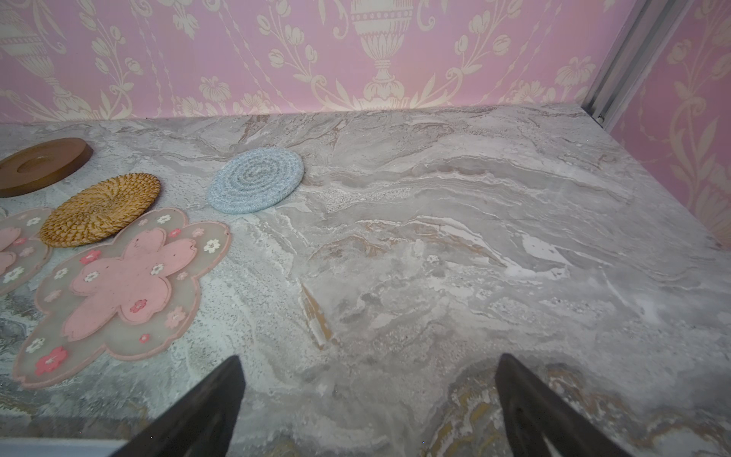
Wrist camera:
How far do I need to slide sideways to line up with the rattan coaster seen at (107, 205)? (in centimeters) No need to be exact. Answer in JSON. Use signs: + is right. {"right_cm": -28}
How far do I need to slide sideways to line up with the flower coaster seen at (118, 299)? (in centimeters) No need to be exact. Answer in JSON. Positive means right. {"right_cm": -20}
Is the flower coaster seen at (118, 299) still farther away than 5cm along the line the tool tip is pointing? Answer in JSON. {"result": true}
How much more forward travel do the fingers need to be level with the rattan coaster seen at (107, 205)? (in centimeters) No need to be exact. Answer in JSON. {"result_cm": 19}
